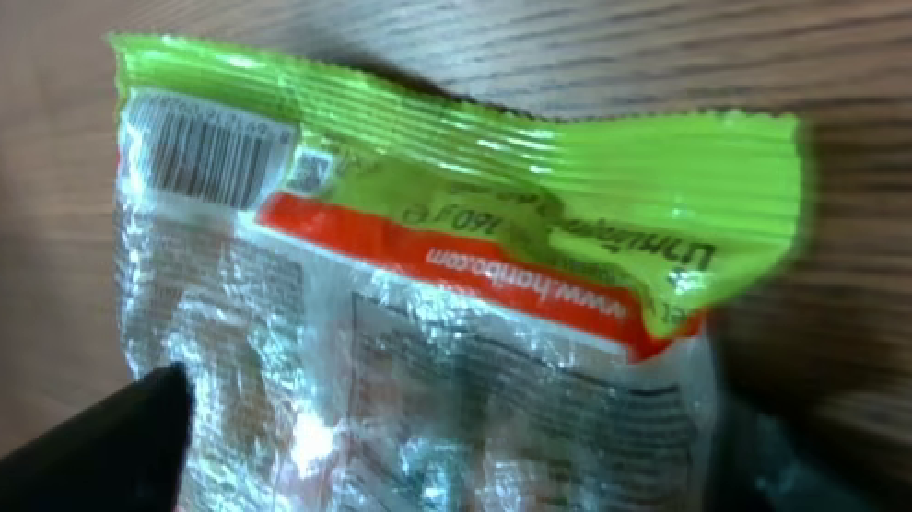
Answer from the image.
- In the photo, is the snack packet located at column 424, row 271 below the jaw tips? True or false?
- false
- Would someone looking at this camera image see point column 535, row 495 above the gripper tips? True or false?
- false
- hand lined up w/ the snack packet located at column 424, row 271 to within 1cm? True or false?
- false
